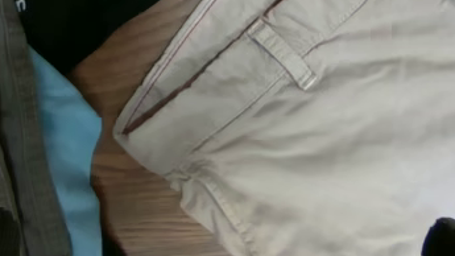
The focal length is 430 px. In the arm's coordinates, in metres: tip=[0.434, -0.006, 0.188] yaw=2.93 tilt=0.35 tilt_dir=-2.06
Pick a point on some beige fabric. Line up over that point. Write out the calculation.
Beige fabric: at (424, 95)
Spot straight below the gripper: (195, 96)
Offset right in the image ≈ 0.160 m
Offset up in the image ≈ 0.001 m
Image right, in the arm's axes = (cos(yaw), sin(yaw)) = (cos(2.93), sin(2.93)) = (-0.978, 0.210)
Image up, in the arm's axes = (-sin(yaw), cos(yaw)) = (-0.210, -0.978)
Move = offset right × image right + offset up × image up = 0.160 × (-0.978, 0.210) + 0.001 × (-0.210, -0.978) = (-0.157, 0.033) m
Target = tip + move = (0.434, -0.006) + (-0.157, 0.033) = (0.277, 0.027) m
Distance to move = √((-0.157)² + 0.033²) = 0.160 m
Lined up before moving (within 0.02 m)? 0.160 ≥ 0.02, so no
